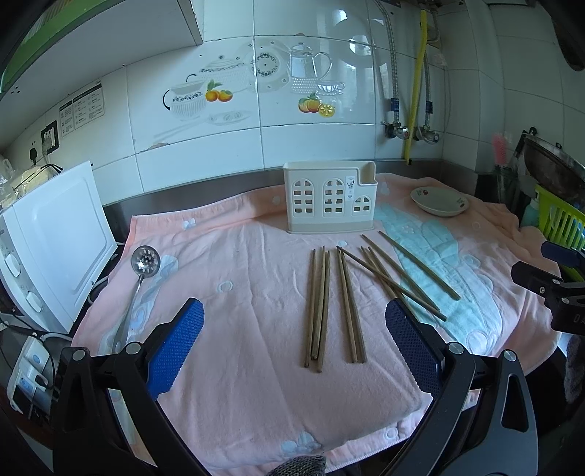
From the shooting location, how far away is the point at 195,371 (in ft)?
0.700

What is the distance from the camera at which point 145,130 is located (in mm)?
415

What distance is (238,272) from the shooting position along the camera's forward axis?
380 mm

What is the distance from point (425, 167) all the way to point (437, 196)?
122 mm

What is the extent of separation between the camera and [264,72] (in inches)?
16.97

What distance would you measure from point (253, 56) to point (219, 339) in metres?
0.579

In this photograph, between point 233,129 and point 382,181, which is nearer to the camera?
point 233,129

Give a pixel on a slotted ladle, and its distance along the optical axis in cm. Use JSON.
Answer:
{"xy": [140, 278], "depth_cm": 35.7}

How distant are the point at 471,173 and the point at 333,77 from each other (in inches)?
20.68

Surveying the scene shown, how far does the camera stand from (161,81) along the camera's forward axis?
1.203ft

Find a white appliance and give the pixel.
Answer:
(62, 234)

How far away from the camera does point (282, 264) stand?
39.4 centimetres

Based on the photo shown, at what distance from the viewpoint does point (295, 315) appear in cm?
29.4

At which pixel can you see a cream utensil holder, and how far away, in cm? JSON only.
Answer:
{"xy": [331, 197], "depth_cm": 44.2}

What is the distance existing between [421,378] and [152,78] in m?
0.650

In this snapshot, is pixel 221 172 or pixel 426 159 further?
pixel 426 159

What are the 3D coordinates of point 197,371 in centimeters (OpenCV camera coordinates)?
(-11.4, 15.9, 21.3)

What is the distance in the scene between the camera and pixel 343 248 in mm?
428

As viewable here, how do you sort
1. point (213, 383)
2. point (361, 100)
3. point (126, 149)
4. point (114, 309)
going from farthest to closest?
point (361, 100) → point (126, 149) → point (114, 309) → point (213, 383)

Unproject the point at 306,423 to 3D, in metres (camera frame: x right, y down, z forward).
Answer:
(0.011, 0.182, 0.165)

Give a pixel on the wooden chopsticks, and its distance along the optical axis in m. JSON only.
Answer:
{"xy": [351, 293], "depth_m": 0.315}

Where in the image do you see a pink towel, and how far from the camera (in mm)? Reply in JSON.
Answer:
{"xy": [237, 278], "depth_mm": 363}
